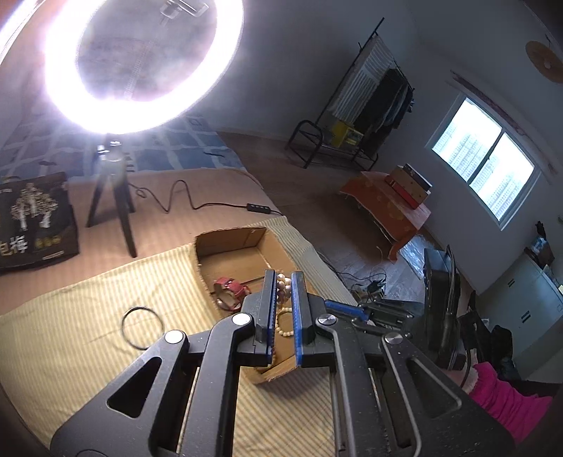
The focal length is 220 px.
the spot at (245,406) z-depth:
229 mm
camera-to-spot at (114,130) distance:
201 mm
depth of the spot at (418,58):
2133 mm
